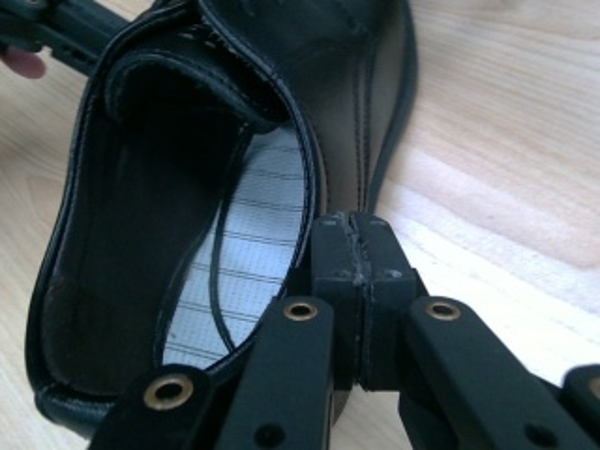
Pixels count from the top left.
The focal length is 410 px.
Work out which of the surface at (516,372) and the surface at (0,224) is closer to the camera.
surface at (516,372)
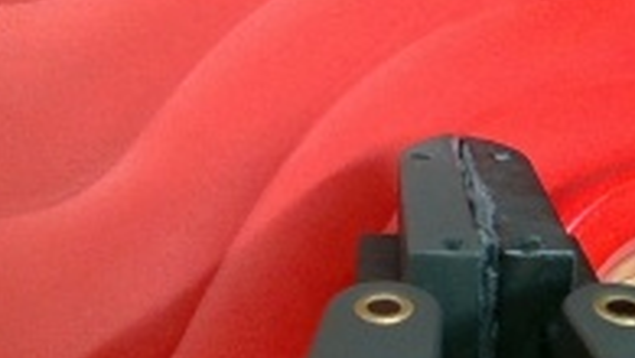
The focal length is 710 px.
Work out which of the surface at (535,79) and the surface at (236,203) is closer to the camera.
surface at (236,203)
